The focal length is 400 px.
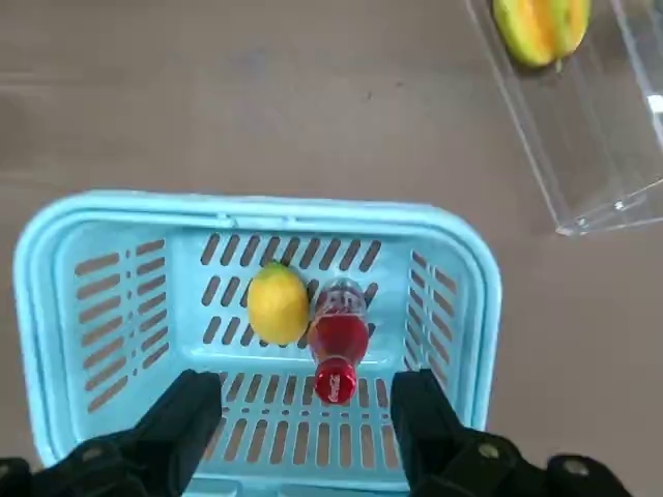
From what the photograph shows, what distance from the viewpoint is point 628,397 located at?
465 mm

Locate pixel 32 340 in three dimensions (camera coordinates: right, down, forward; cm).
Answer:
(-20.6, 6.0, 27.0)

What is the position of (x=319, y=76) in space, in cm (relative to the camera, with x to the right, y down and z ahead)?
(-1.5, -17.9, 40.4)

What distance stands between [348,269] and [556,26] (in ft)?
0.955

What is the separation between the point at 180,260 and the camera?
43.9 cm

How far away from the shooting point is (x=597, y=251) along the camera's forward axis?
432 mm

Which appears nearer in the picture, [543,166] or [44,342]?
[44,342]

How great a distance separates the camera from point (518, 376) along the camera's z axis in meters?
0.463

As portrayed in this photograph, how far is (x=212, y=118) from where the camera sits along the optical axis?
415 mm

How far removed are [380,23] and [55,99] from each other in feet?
1.130

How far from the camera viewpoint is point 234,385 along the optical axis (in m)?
0.424

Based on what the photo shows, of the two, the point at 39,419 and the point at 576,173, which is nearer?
the point at 39,419

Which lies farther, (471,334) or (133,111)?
(133,111)

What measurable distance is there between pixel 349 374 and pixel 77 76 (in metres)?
0.407

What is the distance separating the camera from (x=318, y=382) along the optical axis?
0.266 m

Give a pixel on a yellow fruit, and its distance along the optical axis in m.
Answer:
[278,303], 0.392 m

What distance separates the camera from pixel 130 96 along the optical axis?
413 millimetres

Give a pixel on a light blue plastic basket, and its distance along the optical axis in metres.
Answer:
[456,312], 0.291 metres

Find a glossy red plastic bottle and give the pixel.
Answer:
(338,341)

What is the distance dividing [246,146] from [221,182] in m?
0.047
